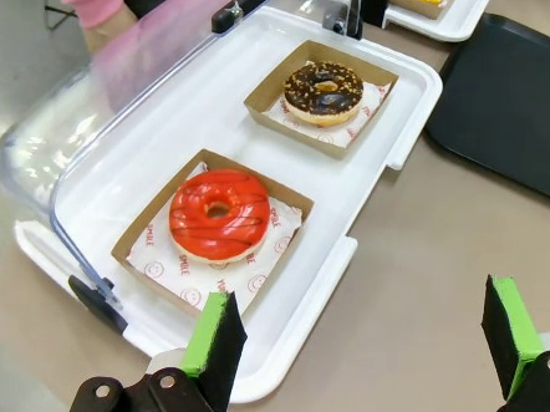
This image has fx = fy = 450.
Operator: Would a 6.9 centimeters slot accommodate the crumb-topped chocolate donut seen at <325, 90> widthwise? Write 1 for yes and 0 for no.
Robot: 0
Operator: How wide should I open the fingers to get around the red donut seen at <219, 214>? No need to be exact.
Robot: 9 centimeters
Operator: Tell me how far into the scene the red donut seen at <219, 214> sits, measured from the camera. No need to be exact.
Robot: 41 centimeters
